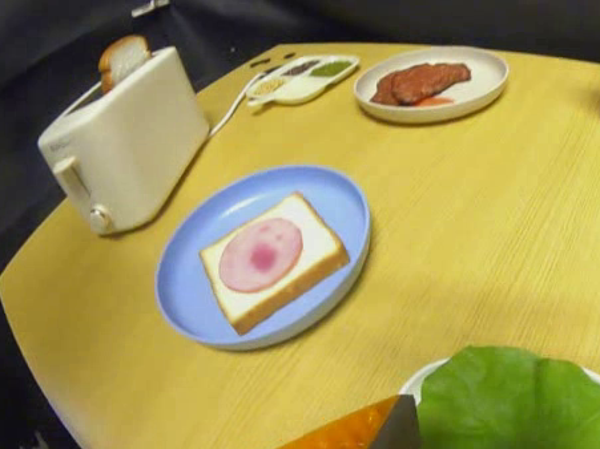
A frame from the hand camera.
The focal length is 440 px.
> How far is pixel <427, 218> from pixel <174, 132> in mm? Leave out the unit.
365
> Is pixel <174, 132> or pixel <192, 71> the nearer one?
pixel <174, 132>
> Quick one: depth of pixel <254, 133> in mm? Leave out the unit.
603
